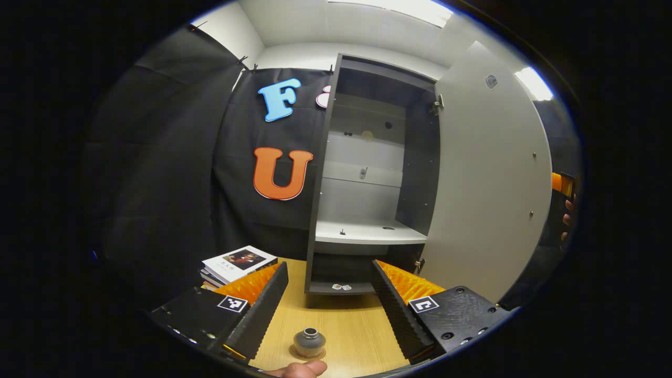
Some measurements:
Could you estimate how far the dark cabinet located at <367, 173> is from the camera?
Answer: roughly 659 mm
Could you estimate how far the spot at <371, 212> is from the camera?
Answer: roughly 669 mm
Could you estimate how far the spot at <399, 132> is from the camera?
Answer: roughly 675 mm
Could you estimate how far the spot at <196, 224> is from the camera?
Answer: roughly 607 mm
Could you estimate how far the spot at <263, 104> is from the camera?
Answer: roughly 794 mm
